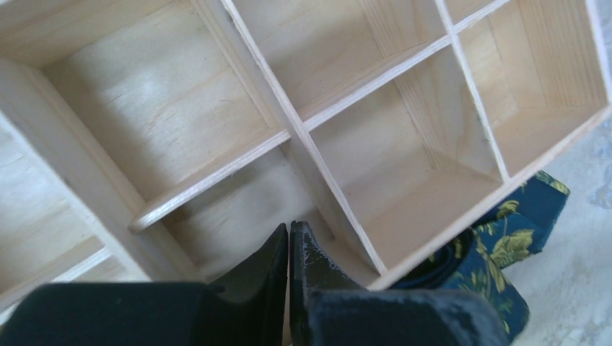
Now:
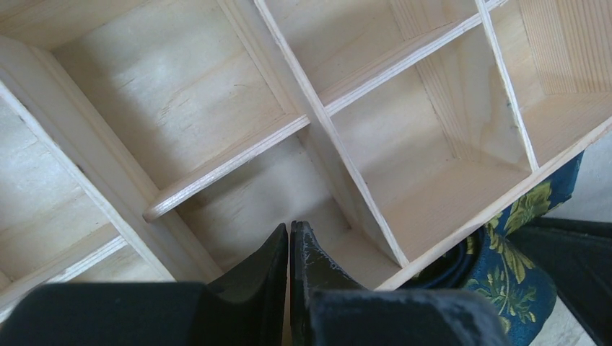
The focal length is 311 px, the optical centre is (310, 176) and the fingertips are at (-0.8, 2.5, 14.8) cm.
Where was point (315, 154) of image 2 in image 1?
[297, 167]
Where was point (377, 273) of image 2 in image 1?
[360, 279]
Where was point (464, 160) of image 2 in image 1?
[442, 171]
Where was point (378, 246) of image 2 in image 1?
[359, 255]
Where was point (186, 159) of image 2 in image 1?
[172, 172]
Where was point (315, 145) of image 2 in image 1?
[296, 158]
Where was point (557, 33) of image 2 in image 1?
[526, 52]
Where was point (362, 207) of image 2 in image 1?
[342, 217]
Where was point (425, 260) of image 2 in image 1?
[405, 267]
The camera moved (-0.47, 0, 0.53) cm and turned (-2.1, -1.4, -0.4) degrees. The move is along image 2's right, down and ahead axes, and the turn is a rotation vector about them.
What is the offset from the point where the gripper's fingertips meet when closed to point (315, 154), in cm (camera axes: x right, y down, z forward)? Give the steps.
Same point in image 1: (297, 167)
Lens distortion: small
Without the rotation = (297, 167) rotated by (2.1, 1.4, 0.4) degrees = (305, 156)
Parallax in x = 305 − 315 = -10 px
Pixels from centre = 305 − 310 = -5 px
Depth = (focal length × move right − pixels from centre × move ahead) ÷ parallax = (311 × (-0.47) − (-5) × 0.53) ÷ (-10) = (-146.17 − (-2.65)) ÷ (-10) = -143.52 ÷ (-10) = 14.4 cm
Right of the camera = (x − centre x) × depth ÷ focal length = (315 − 310) × 14.4 ÷ 311 = 0.2 cm
Down from the camera = (y − centre y) × depth ÷ focal length = (154 − 176) × 14.4 ÷ 311 = -1.0 cm
Offset = (right, down, depth) − fingertips = (0.2, -1.0, 14.4) − (-0.8, 2.5, 14.8) = (1.0, -3.5, -0.4) cm
Between the fingers? no
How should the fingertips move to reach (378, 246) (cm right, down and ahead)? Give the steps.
Same point in image 1: (359, 255)
Lens distortion: small
Without the rotation = (359, 255) rotated by (2.1, 1.4, 0.4) degrees = (366, 244)
Parallax in x = 366 − 378 = -12 px
Pixels from centre = 366 − 310 = 56 px
Depth = (focal length × move right − pixels from centre × move ahead) ÷ parallax = (311 × (-0.47) − 56 × 0.53) ÷ (-12) = (-146.17 − 29.68) ÷ (-12) = -175.85 ÷ (-12) = 14.7 cm
Right of the camera = (x − centre x) × depth ÷ focal length = (378 − 310) × 14.7 ÷ 311 = 3.2 cm
Down from the camera = (y − centre y) × depth ÷ focal length = (246 − 176) × 14.7 ÷ 311 = 3.3 cm
Offset = (right, down, depth) − fingertips = (3.2, 3.3, 14.7) − (-0.8, 2.5, 14.8) = (4.0, 0.8, -0.1) cm
Between the fingers? maybe
